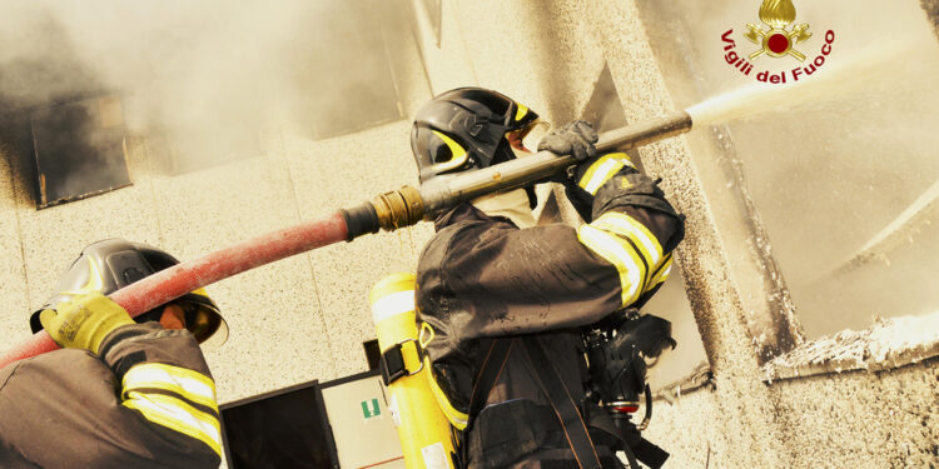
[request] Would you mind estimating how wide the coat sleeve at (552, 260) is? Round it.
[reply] ~18 centimeters
